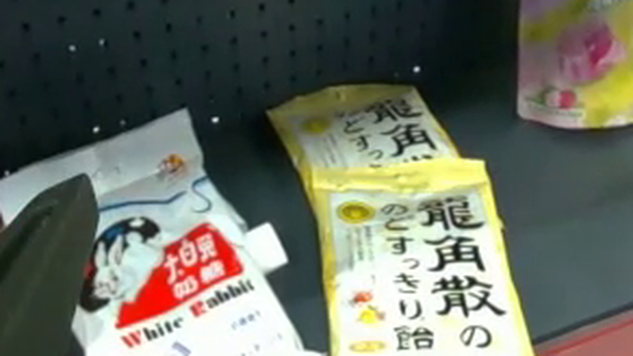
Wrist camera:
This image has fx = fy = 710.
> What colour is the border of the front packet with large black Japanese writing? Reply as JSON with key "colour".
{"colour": "yellow"}
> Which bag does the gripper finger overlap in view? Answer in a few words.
the White Rabbit candy bag
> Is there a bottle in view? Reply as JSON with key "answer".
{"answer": "no"}
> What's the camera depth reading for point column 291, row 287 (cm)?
Around 48.1 centimetres.
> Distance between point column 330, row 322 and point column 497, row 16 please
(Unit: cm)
Around 35.1 centimetres.
